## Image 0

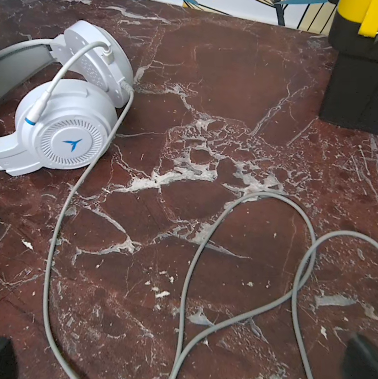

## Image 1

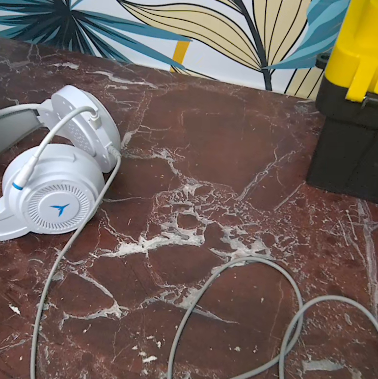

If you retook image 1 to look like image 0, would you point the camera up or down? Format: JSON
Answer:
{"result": "down"}
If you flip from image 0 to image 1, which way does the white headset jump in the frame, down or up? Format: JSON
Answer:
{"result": "down"}
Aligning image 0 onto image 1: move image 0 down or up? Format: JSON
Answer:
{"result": "down"}
